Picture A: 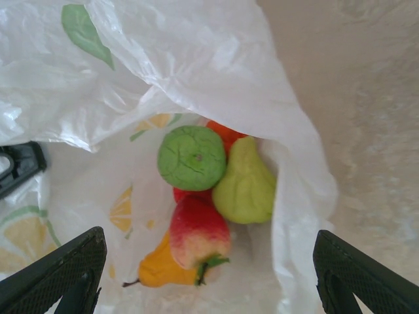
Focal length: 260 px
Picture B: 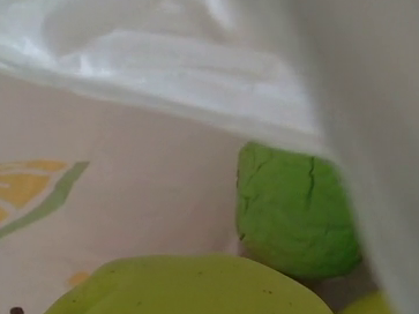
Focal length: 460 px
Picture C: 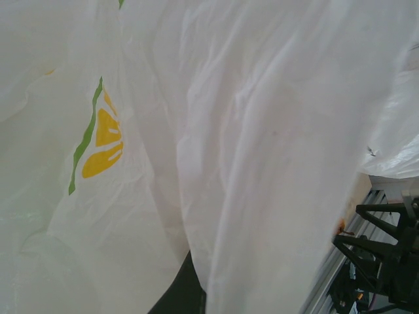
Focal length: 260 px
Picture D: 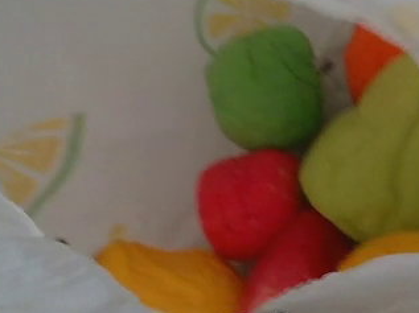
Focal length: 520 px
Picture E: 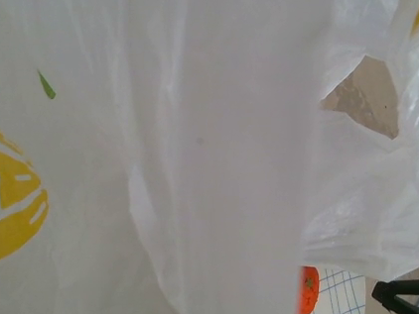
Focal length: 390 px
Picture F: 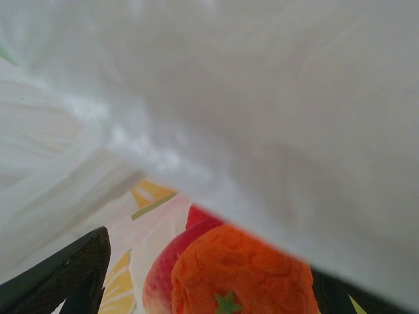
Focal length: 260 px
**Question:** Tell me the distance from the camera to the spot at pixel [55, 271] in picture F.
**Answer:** roughly 2.6 in

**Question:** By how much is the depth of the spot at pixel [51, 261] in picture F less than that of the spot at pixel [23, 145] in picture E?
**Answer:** 7.9 in

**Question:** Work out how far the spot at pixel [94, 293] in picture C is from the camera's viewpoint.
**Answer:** roughly 9.5 in

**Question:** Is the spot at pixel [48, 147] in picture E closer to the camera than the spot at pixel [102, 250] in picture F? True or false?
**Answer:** false

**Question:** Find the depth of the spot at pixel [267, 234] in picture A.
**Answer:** roughly 11.0 in

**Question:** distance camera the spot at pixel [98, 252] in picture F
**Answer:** roughly 3.3 in

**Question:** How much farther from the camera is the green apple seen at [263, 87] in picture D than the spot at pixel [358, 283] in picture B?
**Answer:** 2.0 in

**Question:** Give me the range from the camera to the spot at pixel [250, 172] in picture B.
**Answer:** roughly 7.9 in

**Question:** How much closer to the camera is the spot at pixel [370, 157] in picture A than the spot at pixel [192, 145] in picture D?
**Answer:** 4.5 in

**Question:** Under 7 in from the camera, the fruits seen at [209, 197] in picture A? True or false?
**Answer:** false

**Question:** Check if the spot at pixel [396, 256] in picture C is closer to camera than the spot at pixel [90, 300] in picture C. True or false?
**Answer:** false

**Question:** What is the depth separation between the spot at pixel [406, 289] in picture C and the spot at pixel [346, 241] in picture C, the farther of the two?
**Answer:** roughly 2.1 in

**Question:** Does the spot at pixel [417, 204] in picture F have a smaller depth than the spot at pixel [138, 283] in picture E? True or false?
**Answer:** true

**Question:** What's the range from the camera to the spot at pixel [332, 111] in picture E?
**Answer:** roughly 20.7 in

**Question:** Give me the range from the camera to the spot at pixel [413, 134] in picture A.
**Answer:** roughly 8.3 in

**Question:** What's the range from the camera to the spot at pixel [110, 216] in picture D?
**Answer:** roughly 13.2 in

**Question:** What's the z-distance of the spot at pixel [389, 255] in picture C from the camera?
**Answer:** roughly 11.9 in

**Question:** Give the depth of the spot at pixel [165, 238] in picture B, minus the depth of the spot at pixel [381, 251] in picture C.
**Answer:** -1.9 in

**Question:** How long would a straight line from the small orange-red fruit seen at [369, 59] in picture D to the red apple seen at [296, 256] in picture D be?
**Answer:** roughly 3.8 in

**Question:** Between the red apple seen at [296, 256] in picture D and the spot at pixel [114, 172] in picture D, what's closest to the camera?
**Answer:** the red apple seen at [296, 256] in picture D

